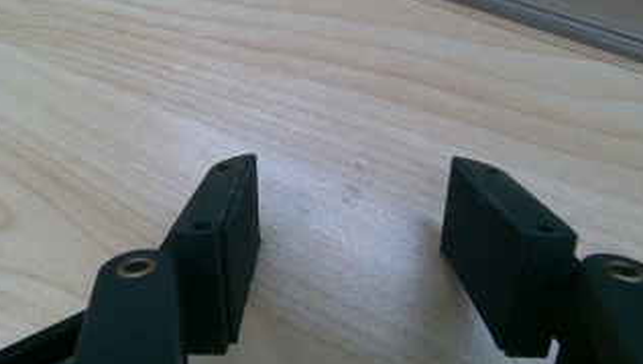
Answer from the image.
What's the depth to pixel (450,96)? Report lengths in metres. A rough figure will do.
0.14 metres, roughly.
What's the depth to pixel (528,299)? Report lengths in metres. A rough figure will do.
0.07 metres, roughly.
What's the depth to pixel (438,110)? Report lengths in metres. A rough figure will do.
0.13 metres, roughly.
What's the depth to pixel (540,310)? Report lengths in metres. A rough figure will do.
0.07 metres, roughly.
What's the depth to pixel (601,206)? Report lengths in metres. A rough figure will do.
0.12 metres, roughly.
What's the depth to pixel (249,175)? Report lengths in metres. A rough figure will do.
0.09 metres, roughly.
